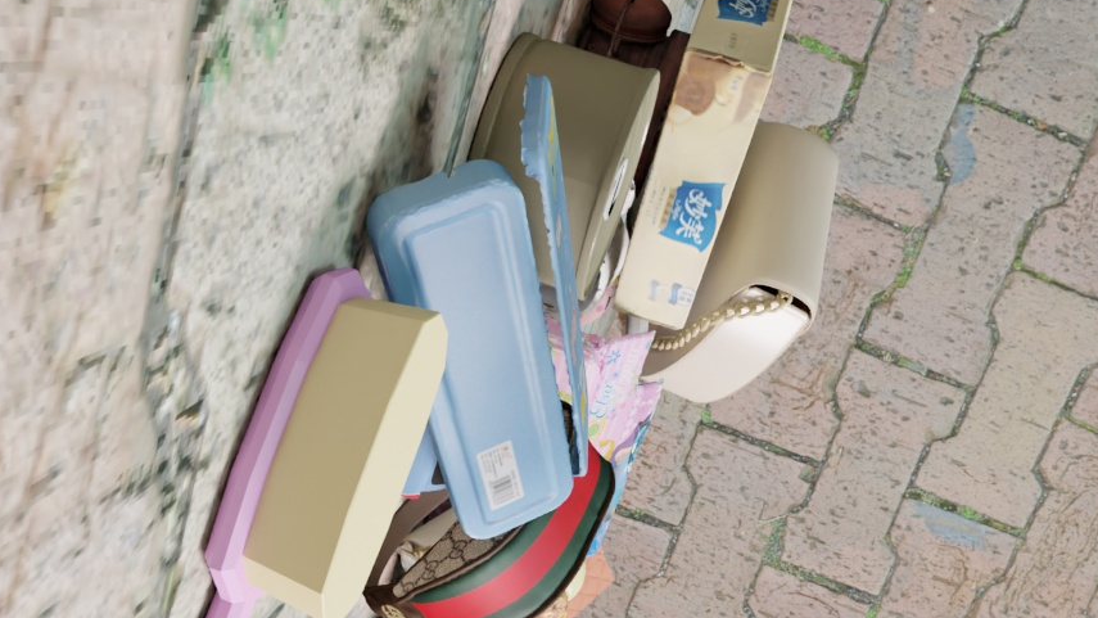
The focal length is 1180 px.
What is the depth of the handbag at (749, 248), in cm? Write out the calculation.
Endpoints: (822, 138), (692, 403)
Real size ≈ 23.8 cm
Size in the image = √((822 - 692)² + (403 - 138)²) = 295 px
Depth = focal length × real size / size in the image = 1180 × 23.8 / 295 = 95.2 cm
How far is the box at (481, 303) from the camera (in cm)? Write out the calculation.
Endpoints: (542, 76), (478, 539)
Real size ≈ 20.8 cm
Size in the image = √((542 - 478)² + (539 - 76)²) = 467 px
Depth = focal length × real size / size in the image = 1180 × 20.8 / 467 = 52.6 cm
